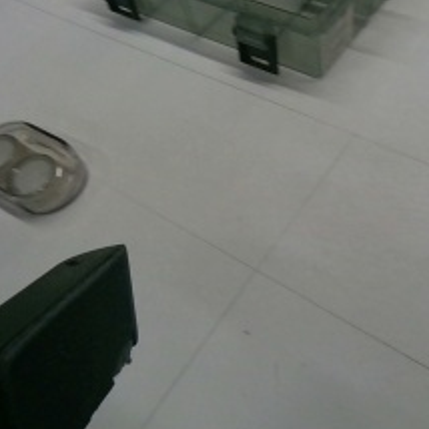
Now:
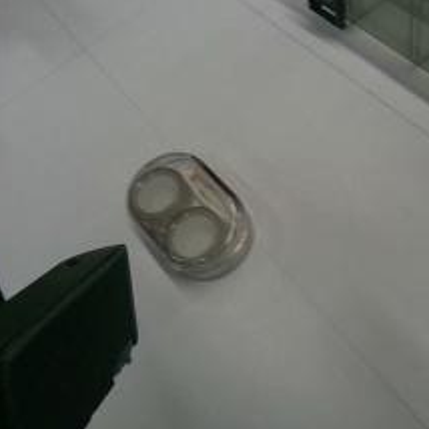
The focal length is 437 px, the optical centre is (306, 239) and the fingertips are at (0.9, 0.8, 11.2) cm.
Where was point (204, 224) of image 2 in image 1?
[41, 166]
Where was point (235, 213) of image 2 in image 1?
[68, 156]
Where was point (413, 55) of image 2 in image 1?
[194, 28]
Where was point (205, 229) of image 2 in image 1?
[42, 169]
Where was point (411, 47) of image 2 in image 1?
[191, 23]
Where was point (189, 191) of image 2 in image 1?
[25, 148]
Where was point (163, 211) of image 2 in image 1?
[2, 166]
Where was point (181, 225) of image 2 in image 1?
[22, 169]
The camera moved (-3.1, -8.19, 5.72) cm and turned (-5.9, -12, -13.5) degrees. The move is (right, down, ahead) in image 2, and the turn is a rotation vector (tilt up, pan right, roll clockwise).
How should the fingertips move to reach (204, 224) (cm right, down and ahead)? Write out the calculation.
Match in image 1: (41, 166)
Lens distortion: small
With the camera's turn undone = (41, 166) rotated by (5.9, 12, 13.5) degrees = (174, 82)
Disparity in y = 82 - 224 = -142 px
Pixels from centre = 82 - 239 = -157 px
Depth = (focal length * move down - pixels from centre * move ahead) / disparity = (437 * (-8.19) - (-157) * 5.72) / (-142) = (-3579.03 - (-898.04)) / (-142) = -2680.99 / (-142) = 18.9 cm
Right of the camera = (x - centre x) * depth / focal length = (204 - 306) * 18.9 / 437 = -4.4 cm
Down from the camera = (y - centre y) * depth / focal length = (224 - 239) * 18.9 / 437 = -0.6 cm
Offset = (right, down, depth) - fingertips = (-4.4, -0.6, 18.9) - (0.9, 0.8, 11.2) = (-5.3, -1.4, 7.7) cm
Between the fingers? no
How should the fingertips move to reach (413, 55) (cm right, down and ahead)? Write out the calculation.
Match in image 1: (194, 28)
Lens distortion: small
With the camera's turn undone = (194, 28) rotated by (5.9, 12, 13.5) degrees = (343, -36)
Disparity in y = -36 - 55 = -91 px
Pixels from centre = -36 - 239 = -275 px
Depth = (focal length * move down - pixels from centre * move ahead) / disparity = (437 * (-8.19) - (-275) * 5.72) / (-91) = (-3579.03 - (-1573)) / (-91) = -2006.03 / (-91) = 22.0 cm
Right of the camera = (x - centre x) * depth / focal length = (413 - 306) * 22.0 / 437 = 5.4 cm
Down from the camera = (y - centre y) * depth / focal length = (55 - 239) * 22.0 / 437 = -9.3 cm
Offset = (right, down, depth) - fingertips = (5.4, -9.3, 22.0) - (0.9, 0.8, 11.2) = (4.5, -10.1, 10.8) cm
Between the fingers? no
